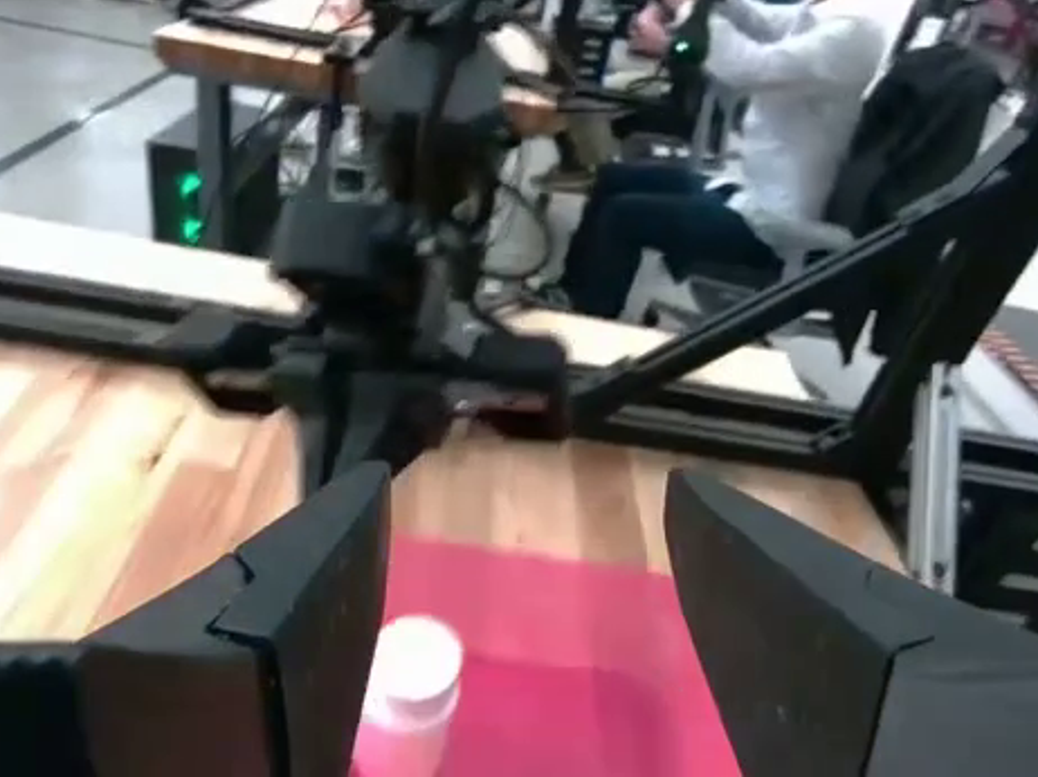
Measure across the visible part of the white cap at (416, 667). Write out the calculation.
Actual span ~ 4.0 cm
Endpoints: (406, 719), (427, 616)
Span in pixels = sqrt((427 - 406)**2 + (719 - 616)**2) = 105 px
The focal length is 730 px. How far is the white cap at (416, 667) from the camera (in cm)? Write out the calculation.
Distance = focal length * actual span / span in pixels = 730 * 4.0 / 105 = 27.8 cm
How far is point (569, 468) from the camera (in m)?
0.51
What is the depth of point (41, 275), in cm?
56.4
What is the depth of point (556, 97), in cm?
139.9
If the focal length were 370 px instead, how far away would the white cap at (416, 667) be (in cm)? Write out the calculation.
Distance = focal length * actual span / span in pixels = 370 * 4.0 / 105 = 14.1 cm
